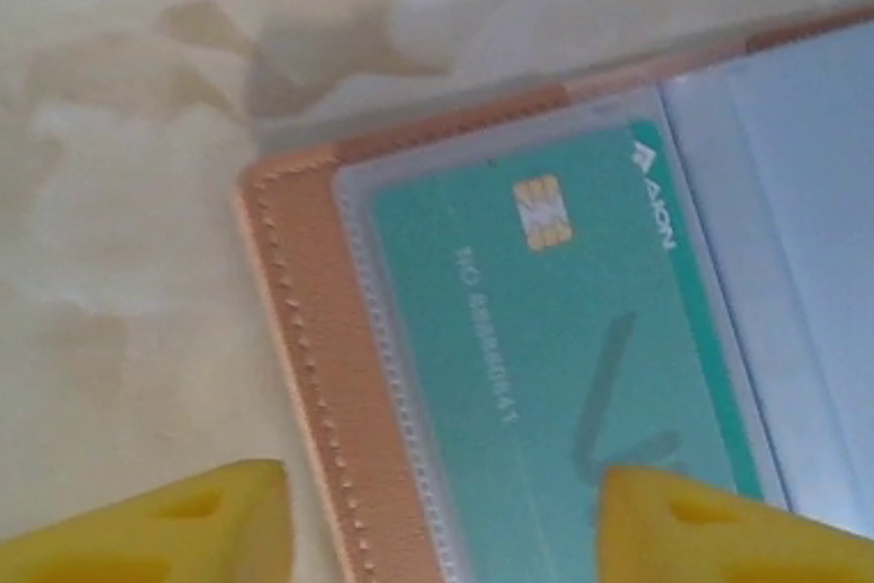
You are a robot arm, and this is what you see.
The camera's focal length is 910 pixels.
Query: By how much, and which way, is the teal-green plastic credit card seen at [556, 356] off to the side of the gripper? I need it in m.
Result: right: 0.017 meters
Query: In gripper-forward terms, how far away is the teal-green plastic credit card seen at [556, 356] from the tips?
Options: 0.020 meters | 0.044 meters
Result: 0.044 meters
